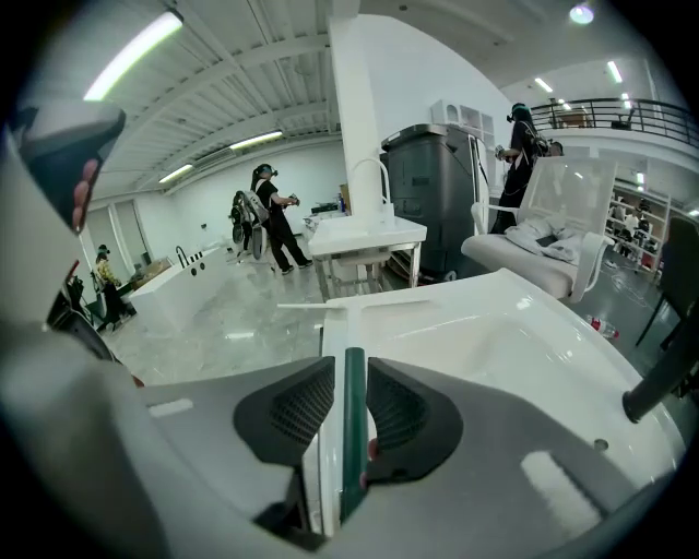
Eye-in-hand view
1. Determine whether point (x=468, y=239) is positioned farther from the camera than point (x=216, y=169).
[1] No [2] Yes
1
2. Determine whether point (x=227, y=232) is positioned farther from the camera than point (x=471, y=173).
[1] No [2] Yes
2
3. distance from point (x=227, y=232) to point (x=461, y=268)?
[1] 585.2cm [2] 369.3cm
1
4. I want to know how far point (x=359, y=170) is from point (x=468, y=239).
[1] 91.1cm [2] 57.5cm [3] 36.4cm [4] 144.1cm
1
